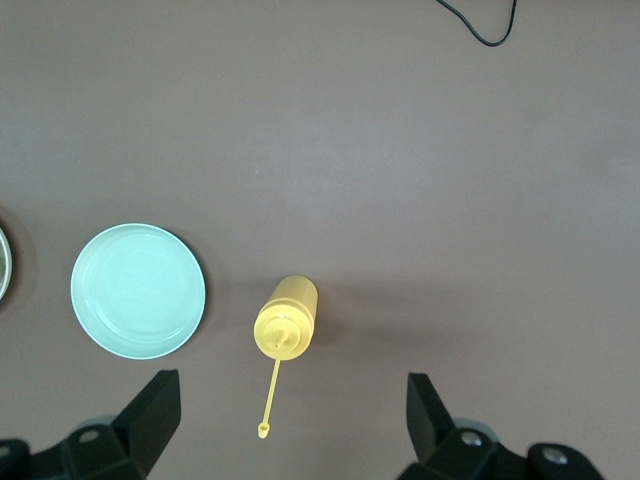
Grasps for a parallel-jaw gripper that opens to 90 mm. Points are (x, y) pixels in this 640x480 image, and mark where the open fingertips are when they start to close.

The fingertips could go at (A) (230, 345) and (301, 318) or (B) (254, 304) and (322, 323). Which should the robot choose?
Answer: B

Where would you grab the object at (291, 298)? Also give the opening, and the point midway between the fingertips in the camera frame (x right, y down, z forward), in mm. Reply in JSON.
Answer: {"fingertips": [[245, 321], [318, 347]], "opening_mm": 84, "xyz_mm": [-43, 100, 416]}

